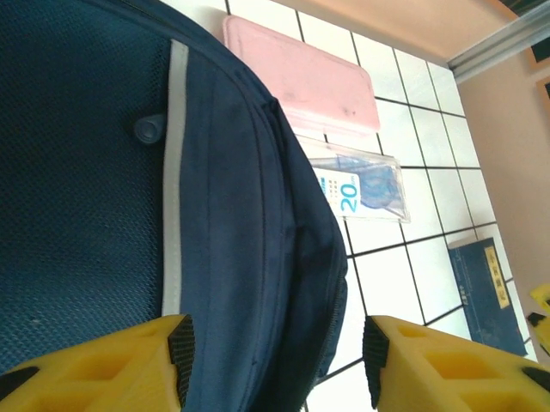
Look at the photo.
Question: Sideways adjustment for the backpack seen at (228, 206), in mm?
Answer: left by 28 mm

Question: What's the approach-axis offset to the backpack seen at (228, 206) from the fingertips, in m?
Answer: 0.108 m

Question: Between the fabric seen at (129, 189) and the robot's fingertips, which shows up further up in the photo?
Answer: the fabric seen at (129, 189)

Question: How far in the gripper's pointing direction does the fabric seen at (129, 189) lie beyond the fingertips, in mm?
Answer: 83 mm

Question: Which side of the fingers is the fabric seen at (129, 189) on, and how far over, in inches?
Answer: left by 2.9 in

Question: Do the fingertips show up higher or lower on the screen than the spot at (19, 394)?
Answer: higher

